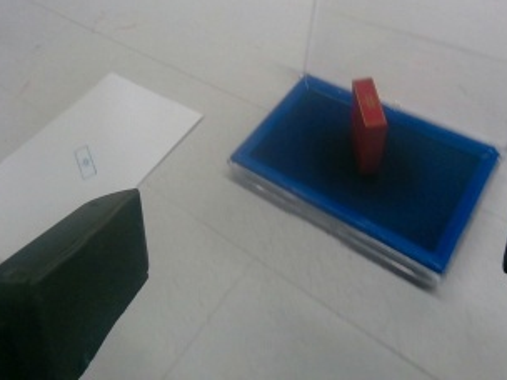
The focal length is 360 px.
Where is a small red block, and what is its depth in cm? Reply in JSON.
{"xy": [371, 125], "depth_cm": 16.7}
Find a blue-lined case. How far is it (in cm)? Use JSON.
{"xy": [406, 187], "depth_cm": 19.7}
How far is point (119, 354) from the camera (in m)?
0.182
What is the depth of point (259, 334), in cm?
17.9
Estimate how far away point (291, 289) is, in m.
0.189
